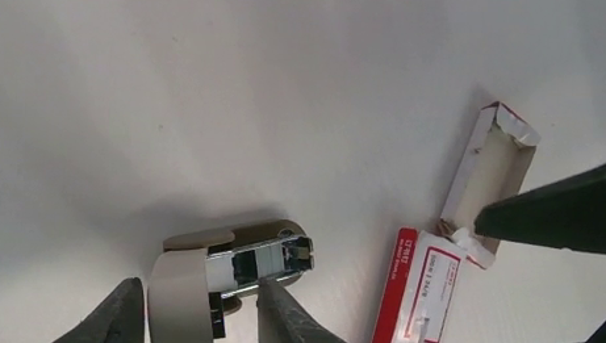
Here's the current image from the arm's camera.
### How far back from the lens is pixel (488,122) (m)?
0.309 m.

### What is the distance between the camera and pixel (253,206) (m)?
0.226 m.

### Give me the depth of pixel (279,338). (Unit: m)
0.103 m.

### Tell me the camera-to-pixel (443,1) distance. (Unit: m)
0.299 m.

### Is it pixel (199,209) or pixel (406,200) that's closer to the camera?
Pixel (199,209).

